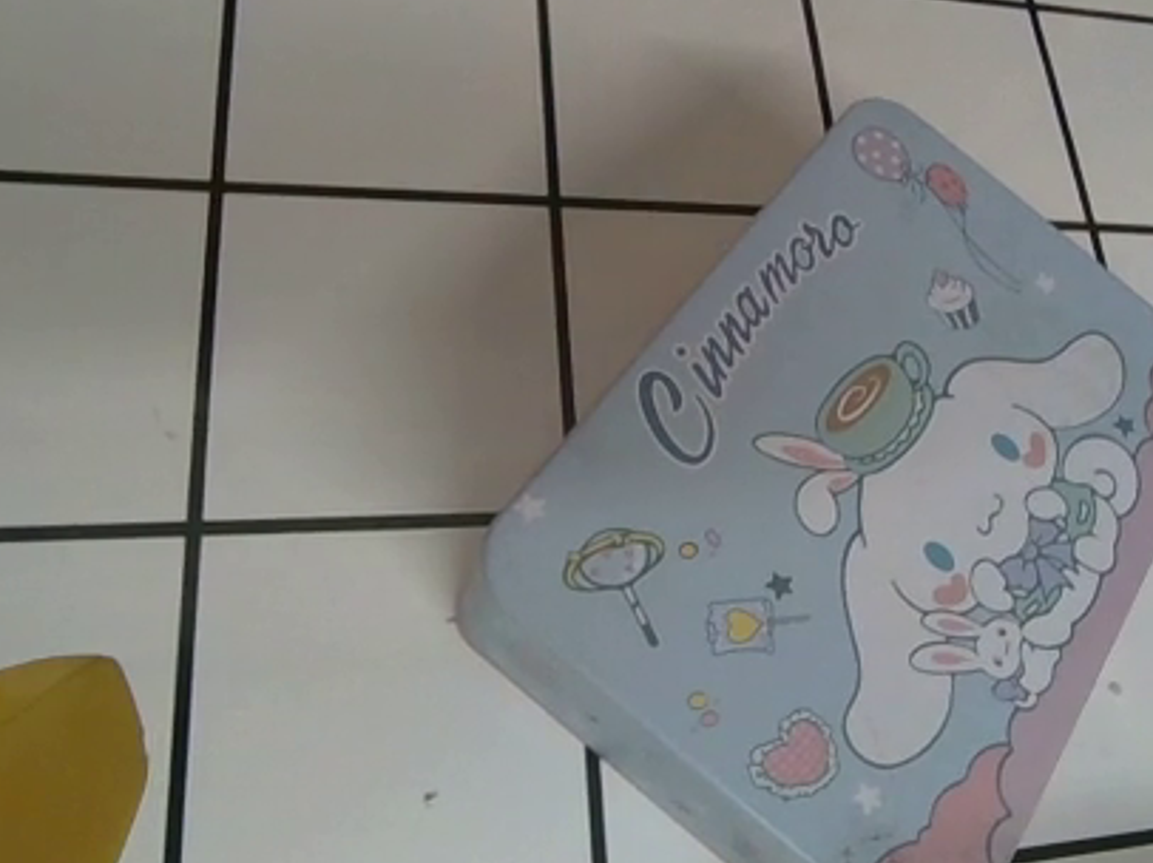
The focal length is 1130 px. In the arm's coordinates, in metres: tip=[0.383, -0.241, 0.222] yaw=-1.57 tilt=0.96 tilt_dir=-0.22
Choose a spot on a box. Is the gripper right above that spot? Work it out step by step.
Box: at (853, 523)
Where the gripper would land: (420, 809)
Gap right in the picture ≈ 0.082 m
Gap up in the picture ≈ 0.058 m
Picture right, in the arm's axes = (cos(yaw), sin(yaw)) = (cos(-1.57), sin(-1.57)) = (0.001, -1.000)
Picture up, in the arm's axes = (-sin(yaw), cos(yaw)) = (1.000, 0.001)
Move = gap right · picture right + gap up · picture up = 0.082 · (0.001, -1.000) + 0.058 · (1.000, 0.001) = (0.058, -0.082) m
Goal = tip + move = (0.383, -0.241) + (0.058, -0.082) = (0.441, -0.323) m
Distance to move = √(0.058² + (-0.082)²) = 0.100 m
Lined up (within 0.02 m)? 0.100 ≥ 0.02, so no
